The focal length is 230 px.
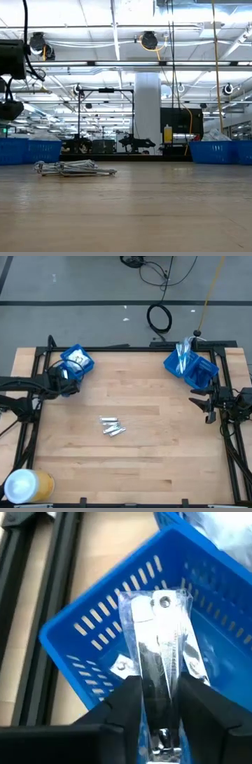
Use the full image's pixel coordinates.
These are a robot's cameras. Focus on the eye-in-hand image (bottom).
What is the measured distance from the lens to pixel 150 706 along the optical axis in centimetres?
9.6

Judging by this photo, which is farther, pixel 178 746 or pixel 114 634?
pixel 114 634

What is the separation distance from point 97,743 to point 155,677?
0.206 feet

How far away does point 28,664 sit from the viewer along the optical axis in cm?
17.8

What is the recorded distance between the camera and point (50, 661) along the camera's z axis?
0.595 feet

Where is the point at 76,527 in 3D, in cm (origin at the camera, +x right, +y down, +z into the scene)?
(-5.0, -11.3, 23.3)

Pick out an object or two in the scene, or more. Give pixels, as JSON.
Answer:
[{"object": "clear wrapper", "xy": [158, 636]}]

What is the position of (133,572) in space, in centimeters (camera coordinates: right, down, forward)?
(0.6, -4.3, 15.1)

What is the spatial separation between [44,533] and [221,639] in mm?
213

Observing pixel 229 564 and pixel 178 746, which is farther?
pixel 229 564

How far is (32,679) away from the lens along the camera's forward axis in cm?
17.7

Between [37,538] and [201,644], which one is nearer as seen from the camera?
[201,644]

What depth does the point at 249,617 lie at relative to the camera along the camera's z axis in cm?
13.7

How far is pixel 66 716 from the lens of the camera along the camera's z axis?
178mm

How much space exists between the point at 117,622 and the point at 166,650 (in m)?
0.082

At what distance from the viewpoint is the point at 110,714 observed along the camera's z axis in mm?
65

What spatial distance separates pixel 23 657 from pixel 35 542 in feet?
0.419

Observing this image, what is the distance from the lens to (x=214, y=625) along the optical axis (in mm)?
173
